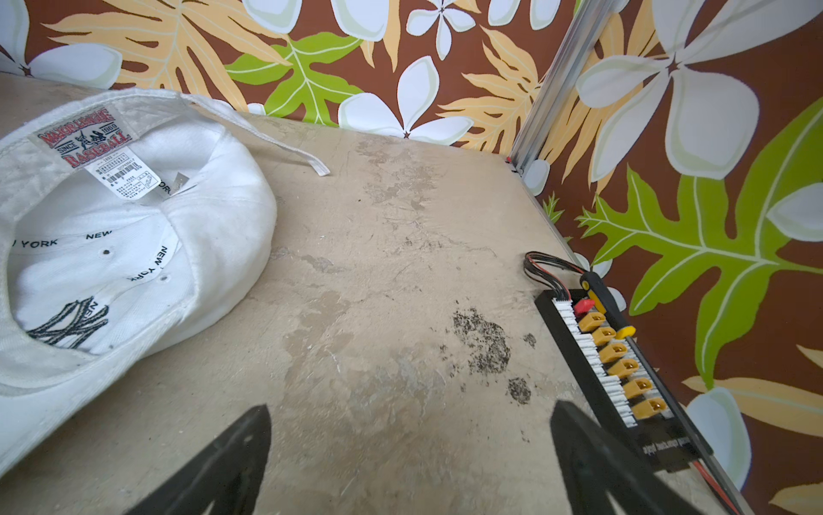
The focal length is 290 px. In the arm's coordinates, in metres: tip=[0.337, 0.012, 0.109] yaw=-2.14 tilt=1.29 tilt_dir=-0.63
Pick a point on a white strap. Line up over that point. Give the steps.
White strap: at (204, 104)
Where the gripper would land: (373, 490)
Offset right in the picture ≈ -0.172 m
Offset up in the picture ≈ 0.213 m
Picture right, in the arm's axes = (cos(yaw), sin(yaw)) = (cos(-2.14), sin(-2.14)) = (-0.539, -0.842)
Picture up, in the arm's axes = (-sin(yaw), cos(yaw)) = (0.842, -0.539)
Move = offset right × picture right + offset up × picture up = -0.172 × (-0.539, -0.842) + 0.213 × (0.842, -0.539) = (0.272, 0.030) m
New position = tip + move = (0.337, 0.012) + (0.272, 0.030) = (0.609, 0.042) m
Length of the move = √(0.272² + 0.030²) = 0.274 m
Lined up to begin with (within 0.02 m)? 0.274 ≥ 0.02, so no
